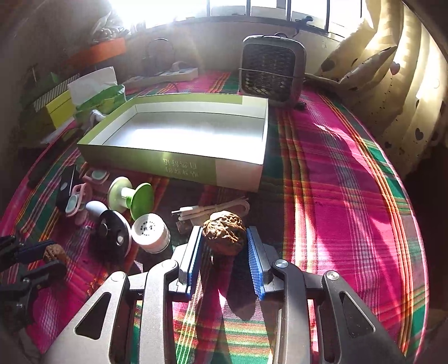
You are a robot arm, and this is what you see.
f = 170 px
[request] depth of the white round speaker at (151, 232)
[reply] 11.2 centimetres
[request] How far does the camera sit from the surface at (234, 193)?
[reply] 15.5 centimetres
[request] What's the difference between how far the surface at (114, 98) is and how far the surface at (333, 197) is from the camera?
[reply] 13.3 centimetres
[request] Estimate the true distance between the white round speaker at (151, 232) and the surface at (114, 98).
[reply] 33.7 centimetres
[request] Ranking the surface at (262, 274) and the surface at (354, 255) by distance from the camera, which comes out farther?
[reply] the surface at (354, 255)
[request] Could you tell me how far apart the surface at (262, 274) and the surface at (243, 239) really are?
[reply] 3.8 centimetres
